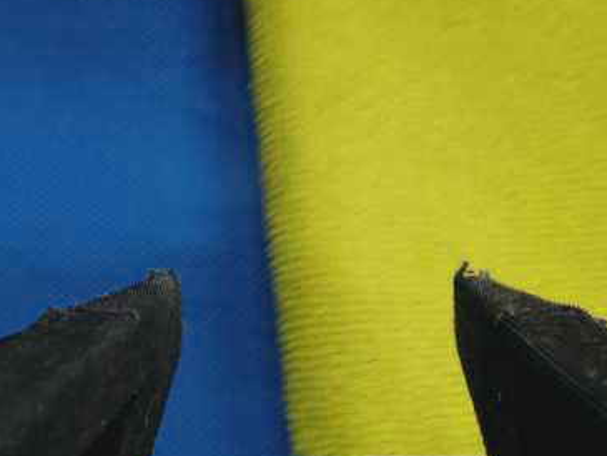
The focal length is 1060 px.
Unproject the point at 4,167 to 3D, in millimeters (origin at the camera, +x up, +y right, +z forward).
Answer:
(12, -60, 213)

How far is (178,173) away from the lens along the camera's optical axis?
21.5cm

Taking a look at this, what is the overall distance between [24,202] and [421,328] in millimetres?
83

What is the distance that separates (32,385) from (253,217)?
119 mm

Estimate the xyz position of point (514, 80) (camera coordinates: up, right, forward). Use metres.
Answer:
(0.030, 0.043, 0.216)

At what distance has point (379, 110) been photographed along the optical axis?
0.684 ft

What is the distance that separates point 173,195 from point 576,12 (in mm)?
91

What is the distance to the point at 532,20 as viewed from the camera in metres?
0.219

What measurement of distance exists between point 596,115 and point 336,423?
8.3 cm

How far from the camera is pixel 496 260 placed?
206 mm

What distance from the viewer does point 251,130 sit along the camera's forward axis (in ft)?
0.716

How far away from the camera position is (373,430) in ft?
0.633

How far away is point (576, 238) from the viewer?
0.212 meters

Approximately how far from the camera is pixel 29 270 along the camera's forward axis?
0.210m

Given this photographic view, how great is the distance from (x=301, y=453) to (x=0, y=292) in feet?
0.222

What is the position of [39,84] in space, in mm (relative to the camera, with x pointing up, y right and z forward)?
(29, -54, 217)

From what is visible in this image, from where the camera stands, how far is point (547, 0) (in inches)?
8.69

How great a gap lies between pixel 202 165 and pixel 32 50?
0.139ft
